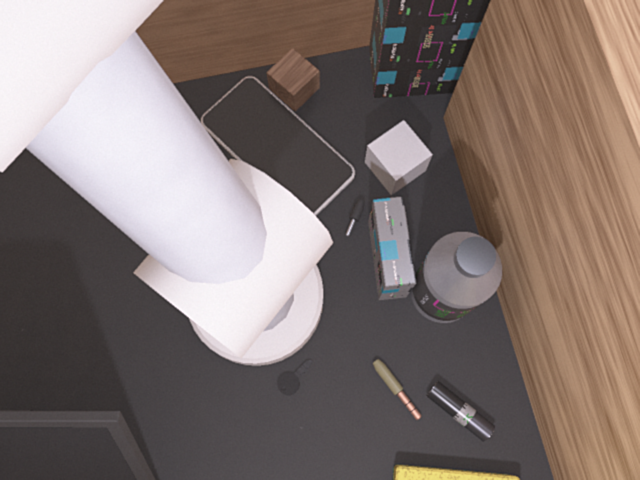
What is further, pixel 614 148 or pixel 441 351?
pixel 441 351

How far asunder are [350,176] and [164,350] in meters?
0.249

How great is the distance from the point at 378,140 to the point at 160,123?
361 millimetres

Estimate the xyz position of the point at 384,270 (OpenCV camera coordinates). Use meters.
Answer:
(0.056, 0.027, 0.598)

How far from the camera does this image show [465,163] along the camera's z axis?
673mm

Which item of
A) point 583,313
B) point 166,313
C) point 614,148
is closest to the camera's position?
point 614,148

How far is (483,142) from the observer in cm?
60.4

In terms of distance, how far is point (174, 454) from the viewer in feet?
2.067

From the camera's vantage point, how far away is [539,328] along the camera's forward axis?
57.1 cm

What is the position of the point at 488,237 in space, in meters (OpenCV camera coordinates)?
(0.161, -0.002, 0.653)

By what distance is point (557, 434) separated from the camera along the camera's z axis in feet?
1.925

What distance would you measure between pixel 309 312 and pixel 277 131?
19.5cm

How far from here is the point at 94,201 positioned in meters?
0.355

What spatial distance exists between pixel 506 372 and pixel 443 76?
0.967 ft

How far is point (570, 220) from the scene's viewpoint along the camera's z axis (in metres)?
0.462

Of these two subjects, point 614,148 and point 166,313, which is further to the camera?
point 166,313

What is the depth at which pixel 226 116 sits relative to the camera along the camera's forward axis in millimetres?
705
